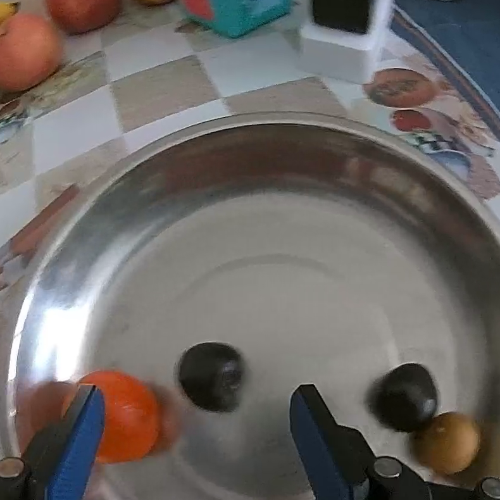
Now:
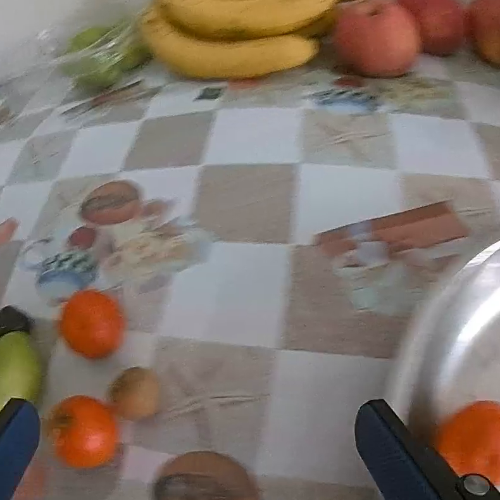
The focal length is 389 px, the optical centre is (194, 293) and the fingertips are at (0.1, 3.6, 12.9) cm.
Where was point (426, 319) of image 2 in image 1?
[20, 323]
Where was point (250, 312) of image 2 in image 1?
out of view
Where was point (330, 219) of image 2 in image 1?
out of view
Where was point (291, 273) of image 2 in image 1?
out of view
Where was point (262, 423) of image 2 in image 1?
out of view
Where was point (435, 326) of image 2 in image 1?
[26, 325]
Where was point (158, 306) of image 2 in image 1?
out of view
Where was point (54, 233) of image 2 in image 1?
out of view
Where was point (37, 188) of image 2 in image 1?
out of view
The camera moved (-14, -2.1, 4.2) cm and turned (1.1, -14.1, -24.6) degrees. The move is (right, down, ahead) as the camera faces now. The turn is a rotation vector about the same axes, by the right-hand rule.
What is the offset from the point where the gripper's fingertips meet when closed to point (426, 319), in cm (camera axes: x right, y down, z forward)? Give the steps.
Same point in image 1: (20, 323)
Lens distortion: too large to triangulate
Depth ~ 14.4 cm
Right of the camera ~ 9.9 cm
Down from the camera ~ 1.1 cm
From the fingertips = (right, down, depth) - fingertips = (9.9, 1.1, 14.4) - (0.1, 3.6, 12.9) = (9.8, -2.5, 1.5) cm
Between the fingers? no
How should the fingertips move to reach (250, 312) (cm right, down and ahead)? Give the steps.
Same point in image 1: out of view, so can't triangulate
Depth ~ 20.6 cm
Right of the camera = (x - centre x) * depth / focal length = (250 - 194) * 20.6 / 389 = 3.0 cm
Down from the camera = (y - centre y) * depth / focal length = (312 - 293) * 20.6 / 389 = 1.0 cm
From the fingertips = (right, down, depth) - fingertips = (3.0, 1.0, 20.6) - (0.1, 3.6, 12.9) = (2.9, -2.6, 7.7) cm
Between the fingers? no
